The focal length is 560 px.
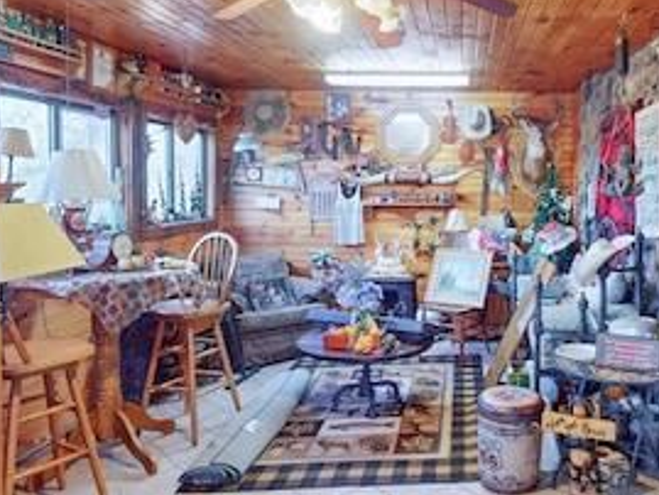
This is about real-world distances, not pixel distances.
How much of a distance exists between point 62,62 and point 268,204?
7.74 ft

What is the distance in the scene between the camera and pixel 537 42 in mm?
3313

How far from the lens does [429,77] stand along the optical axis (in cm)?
450

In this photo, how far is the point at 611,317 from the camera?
2991mm

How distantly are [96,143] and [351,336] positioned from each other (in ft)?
7.81

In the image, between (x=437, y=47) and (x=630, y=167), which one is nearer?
(x=630, y=167)

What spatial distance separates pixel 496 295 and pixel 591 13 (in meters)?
3.06

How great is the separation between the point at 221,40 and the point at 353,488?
2.79 metres

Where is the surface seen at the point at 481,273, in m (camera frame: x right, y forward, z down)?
(1.26, 4.42, 0.21)

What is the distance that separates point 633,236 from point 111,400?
10.1ft

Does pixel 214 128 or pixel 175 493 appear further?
pixel 214 128

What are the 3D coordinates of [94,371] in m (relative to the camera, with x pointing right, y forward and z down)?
(-1.20, 3.64, 0.65)

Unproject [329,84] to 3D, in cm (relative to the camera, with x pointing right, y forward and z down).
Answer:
(6, 521, -151)

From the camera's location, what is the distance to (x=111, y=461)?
140 inches

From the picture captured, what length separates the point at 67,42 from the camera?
373 cm

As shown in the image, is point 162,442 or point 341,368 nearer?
point 162,442

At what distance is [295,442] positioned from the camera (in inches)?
137

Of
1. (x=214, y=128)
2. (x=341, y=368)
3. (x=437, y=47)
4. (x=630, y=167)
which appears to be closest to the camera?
(x=630, y=167)

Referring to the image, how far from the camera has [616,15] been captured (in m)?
2.62

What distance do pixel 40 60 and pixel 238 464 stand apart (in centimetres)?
253

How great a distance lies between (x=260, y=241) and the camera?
5.93 meters

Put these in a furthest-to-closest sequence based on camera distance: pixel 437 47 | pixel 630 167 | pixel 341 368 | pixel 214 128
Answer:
pixel 214 128 > pixel 341 368 > pixel 437 47 > pixel 630 167

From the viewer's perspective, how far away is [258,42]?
382 cm
